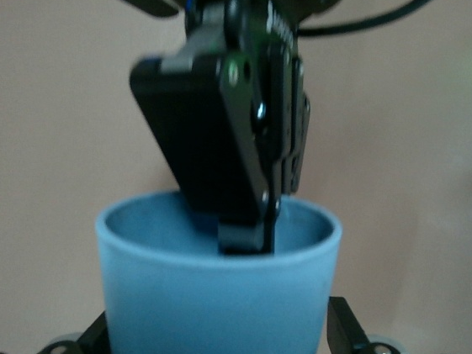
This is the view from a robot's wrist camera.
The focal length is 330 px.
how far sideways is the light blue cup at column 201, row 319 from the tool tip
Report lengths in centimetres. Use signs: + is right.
-0.4
